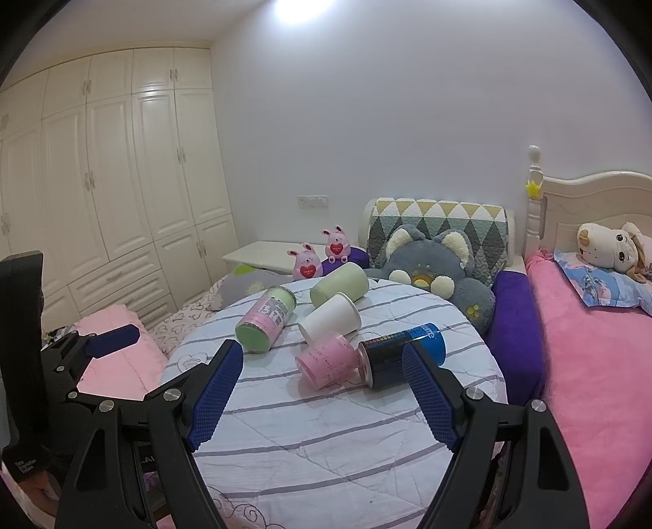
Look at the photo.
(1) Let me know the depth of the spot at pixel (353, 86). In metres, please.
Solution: 1.087
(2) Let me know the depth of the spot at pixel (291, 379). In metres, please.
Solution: 0.347
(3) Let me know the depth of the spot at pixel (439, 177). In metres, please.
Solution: 1.071
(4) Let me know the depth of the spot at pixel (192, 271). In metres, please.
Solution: 1.932
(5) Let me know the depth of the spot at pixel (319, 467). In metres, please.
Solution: 0.211
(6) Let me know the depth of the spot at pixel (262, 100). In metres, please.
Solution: 1.456
